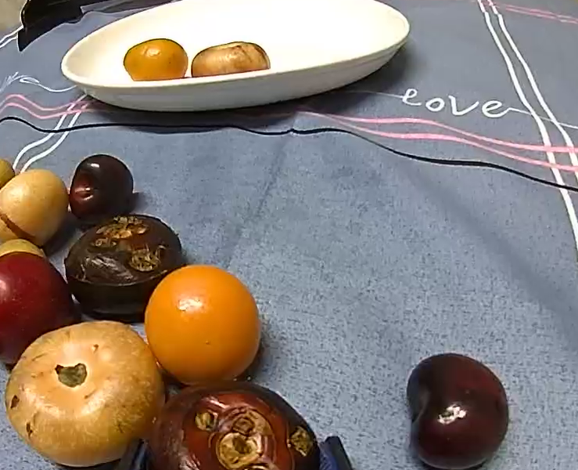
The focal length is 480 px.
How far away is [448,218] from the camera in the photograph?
191 millimetres

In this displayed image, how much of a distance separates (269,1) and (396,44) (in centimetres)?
19.3

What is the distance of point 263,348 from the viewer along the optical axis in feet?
0.493

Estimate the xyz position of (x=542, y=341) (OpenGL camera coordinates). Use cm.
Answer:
(8.6, -3.1, -14.2)

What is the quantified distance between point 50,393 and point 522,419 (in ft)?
0.443

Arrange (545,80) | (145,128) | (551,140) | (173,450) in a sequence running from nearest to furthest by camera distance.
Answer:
(173,450), (551,140), (145,128), (545,80)

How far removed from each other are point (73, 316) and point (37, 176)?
7.4 centimetres

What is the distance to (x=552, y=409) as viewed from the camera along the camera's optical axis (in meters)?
0.124

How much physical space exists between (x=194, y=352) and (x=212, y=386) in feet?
0.046

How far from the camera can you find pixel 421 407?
0.117 m

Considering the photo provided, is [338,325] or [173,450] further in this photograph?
[338,325]

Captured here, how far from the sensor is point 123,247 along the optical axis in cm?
16.1

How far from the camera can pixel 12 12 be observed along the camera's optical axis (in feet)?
4.262

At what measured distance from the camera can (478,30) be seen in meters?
0.388

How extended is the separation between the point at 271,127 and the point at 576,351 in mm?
188

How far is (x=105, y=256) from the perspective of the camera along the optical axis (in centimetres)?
15.7

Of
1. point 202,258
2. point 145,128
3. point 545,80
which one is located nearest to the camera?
point 202,258

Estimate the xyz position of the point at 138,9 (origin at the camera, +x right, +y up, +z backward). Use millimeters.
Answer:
(-189, 312, -575)

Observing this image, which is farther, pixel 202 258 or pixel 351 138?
pixel 351 138

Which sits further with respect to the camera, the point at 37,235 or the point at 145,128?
the point at 145,128

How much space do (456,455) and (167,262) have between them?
0.113 meters

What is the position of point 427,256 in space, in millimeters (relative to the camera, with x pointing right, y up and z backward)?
(52, -7, -176)

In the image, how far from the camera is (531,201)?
20.2cm
